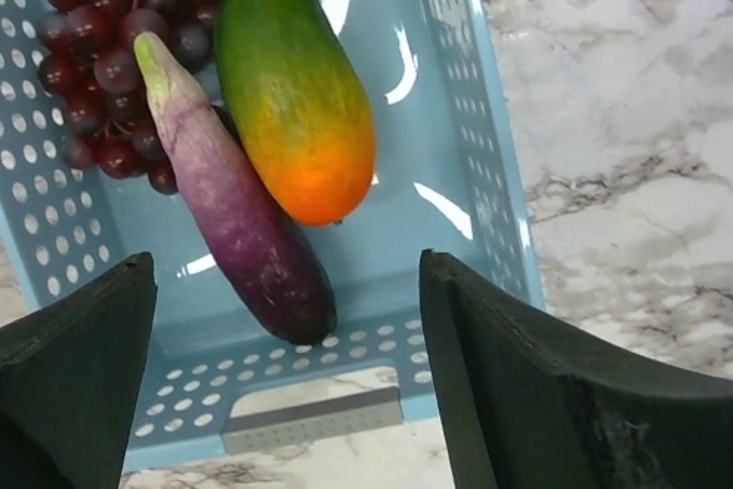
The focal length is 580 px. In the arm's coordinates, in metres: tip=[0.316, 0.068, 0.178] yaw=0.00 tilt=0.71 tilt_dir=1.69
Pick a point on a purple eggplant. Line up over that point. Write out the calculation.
Purple eggplant: pixel (256, 243)
Spot straight below the gripper: (324, 197)
Error right in the picture ~ -0.032 m
Error up in the picture ~ -0.023 m
Picture right, in the arm's axes = (cos(yaw), sin(yaw)) = (cos(0.00), sin(0.00)) = (1.000, 0.000)
Picture up, in the arm's axes = (-sin(yaw), cos(yaw)) = (0.000, 1.000)
Move = error right * picture right + error up * picture up = -0.032 * (1.000, 0.000) + (-0.023) * (0.000, 1.000) = (-0.032, -0.023) m
Goal = tip + move = (0.316, 0.068) + (-0.032, -0.023) = (0.284, 0.045) m
Distance to move = sqrt((-0.032)**2 + (-0.023)**2) = 0.039 m
Already lined up (within 0.02 m)? 0.039 >= 0.02, so no
